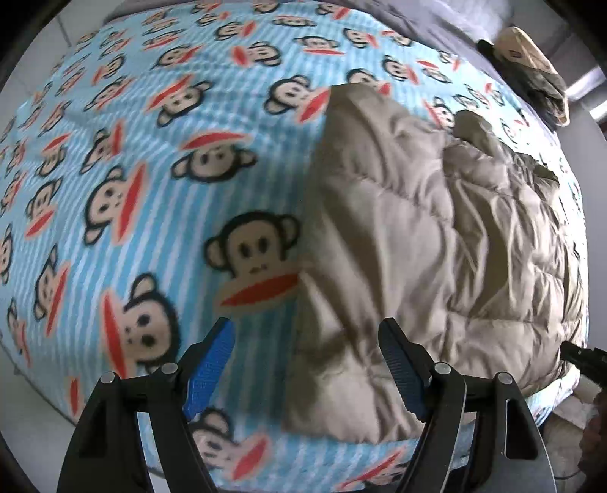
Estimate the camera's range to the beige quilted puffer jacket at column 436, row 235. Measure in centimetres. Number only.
14.3
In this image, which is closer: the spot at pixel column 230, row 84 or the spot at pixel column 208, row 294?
spot at pixel column 208, row 294
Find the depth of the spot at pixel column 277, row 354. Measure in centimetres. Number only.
15.6
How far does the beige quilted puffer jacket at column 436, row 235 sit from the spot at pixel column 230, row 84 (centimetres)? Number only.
26.3
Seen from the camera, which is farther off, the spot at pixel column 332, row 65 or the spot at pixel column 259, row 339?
spot at pixel column 332, row 65
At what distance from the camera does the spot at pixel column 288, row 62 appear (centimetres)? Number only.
22.6
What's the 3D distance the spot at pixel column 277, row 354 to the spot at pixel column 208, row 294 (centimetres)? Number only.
6.5
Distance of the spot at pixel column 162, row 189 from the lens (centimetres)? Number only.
16.5
